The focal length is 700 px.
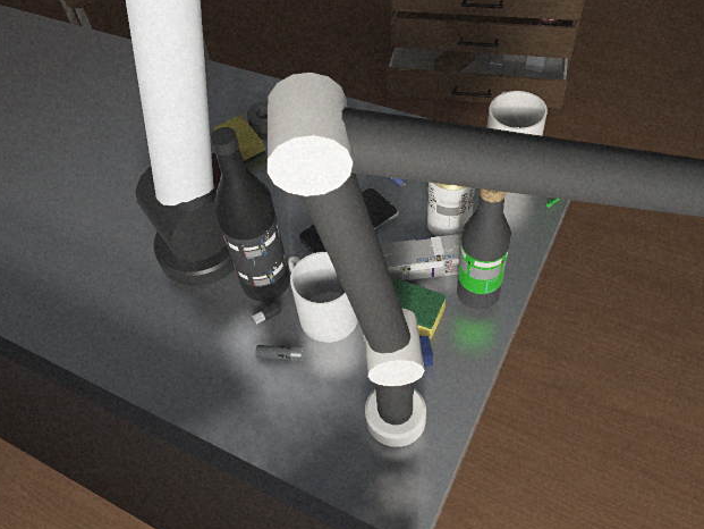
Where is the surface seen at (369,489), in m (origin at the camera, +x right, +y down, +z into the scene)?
(0.020, 0.276, 0.861)

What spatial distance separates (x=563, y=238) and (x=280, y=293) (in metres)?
1.334

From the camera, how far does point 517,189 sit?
0.527 metres

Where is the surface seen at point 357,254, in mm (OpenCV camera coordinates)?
(4, -8, 578)

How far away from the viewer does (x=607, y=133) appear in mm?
2372

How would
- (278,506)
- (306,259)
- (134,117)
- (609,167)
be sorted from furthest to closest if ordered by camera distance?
1. (134,117)
2. (306,259)
3. (278,506)
4. (609,167)

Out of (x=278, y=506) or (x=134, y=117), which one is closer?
(x=278, y=506)

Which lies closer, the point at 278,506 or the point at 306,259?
the point at 278,506

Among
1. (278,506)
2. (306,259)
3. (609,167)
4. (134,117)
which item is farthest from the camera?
(134,117)

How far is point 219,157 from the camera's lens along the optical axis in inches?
32.25

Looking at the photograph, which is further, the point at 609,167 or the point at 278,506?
the point at 278,506

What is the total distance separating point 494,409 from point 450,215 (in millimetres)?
957

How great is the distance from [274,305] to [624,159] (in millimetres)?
583

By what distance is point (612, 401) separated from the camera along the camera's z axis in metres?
1.831

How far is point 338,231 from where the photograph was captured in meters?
0.549

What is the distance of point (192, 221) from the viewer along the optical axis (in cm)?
94.9

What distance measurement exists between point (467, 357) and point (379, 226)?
9.96 inches

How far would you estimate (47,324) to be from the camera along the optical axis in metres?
1.031

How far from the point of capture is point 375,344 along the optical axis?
2.321ft

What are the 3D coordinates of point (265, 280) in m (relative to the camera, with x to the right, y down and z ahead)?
(-0.123, 0.023, 0.989)

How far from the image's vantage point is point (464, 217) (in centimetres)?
103.2

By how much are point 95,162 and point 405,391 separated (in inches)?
29.43

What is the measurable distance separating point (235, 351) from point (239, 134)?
0.410 metres
